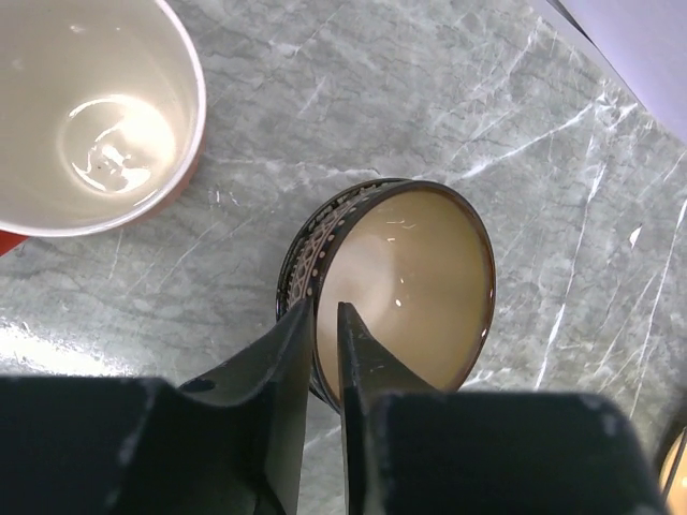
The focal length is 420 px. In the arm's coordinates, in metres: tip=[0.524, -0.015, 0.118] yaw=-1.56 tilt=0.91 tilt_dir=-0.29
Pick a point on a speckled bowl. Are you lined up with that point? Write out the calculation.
Speckled bowl: pixel (316, 246)
Going straight down, the gripper lands at: (271, 285)
Gap right in the image ≈ 0.001 m
Gap up in the image ≈ 0.022 m
Image right, in the arm's axes = (cos(yaw), sin(yaw)) = (cos(-1.56), sin(-1.56)) = (0.011, -1.000)
Image up, in the arm's axes = (-sin(yaw), cos(yaw)) = (1.000, 0.011)
Move = gap right × image right + gap up × image up = 0.001 × (0.011, -1.000) + 0.022 × (1.000, 0.011) = (0.022, -0.001) m
Goal = tip + move = (0.524, -0.015) + (0.022, -0.001) = (0.546, -0.016) m
Length of the move = √(0.022² + (-0.001)²) = 0.022 m
Lined up (within 0.02 m)? 0.022 ≥ 0.02, so no
